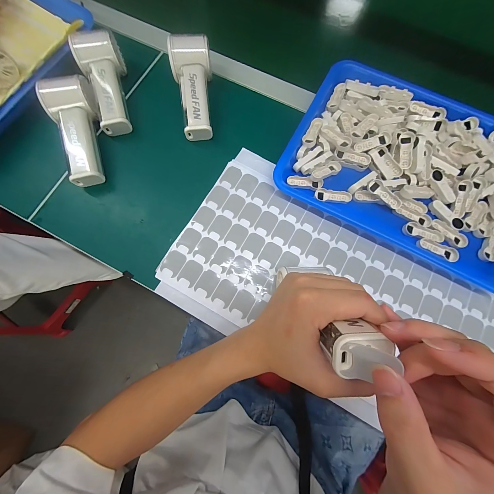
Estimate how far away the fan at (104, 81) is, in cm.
34.3
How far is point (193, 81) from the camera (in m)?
0.326
